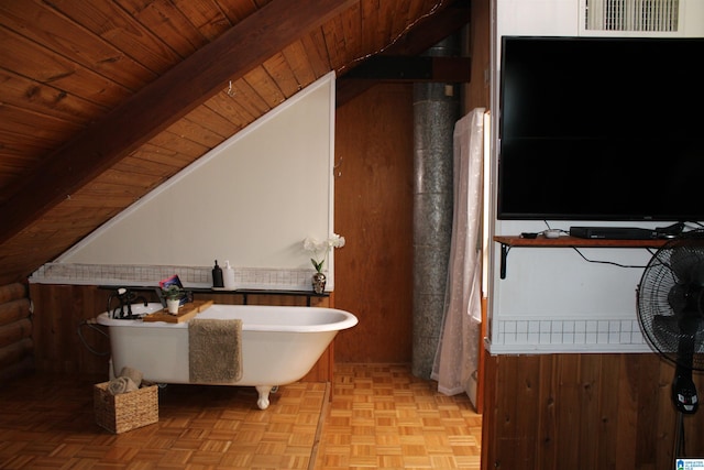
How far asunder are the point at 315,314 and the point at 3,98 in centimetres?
225

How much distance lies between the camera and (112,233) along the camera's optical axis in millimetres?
4066

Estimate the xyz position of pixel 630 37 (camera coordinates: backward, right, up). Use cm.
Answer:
(-230, 115, 81)

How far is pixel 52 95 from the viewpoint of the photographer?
2166 millimetres

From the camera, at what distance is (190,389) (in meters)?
3.77

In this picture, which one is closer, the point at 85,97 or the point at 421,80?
the point at 85,97

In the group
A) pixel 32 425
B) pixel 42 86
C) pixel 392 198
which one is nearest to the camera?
pixel 42 86

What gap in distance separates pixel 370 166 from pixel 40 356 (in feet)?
9.67

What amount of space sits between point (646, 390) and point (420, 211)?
2327mm

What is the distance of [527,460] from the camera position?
246 centimetres

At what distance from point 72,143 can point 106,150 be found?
0.68 ft

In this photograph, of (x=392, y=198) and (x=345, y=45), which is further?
(x=392, y=198)

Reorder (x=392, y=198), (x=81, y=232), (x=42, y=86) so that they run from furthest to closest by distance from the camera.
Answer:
1. (x=392, y=198)
2. (x=81, y=232)
3. (x=42, y=86)

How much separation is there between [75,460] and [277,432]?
1.03 metres

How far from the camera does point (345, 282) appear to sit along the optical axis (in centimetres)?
485

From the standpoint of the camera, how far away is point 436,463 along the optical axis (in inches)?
122

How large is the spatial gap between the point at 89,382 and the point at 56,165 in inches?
73.6

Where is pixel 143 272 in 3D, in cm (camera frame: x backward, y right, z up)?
(-407, -152, -27)

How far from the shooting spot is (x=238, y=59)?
2432mm

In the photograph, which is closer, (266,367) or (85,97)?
(85,97)

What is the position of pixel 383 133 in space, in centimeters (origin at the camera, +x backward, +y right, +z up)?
(-477, 27, 87)

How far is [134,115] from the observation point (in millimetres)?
2543

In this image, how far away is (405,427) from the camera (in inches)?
141
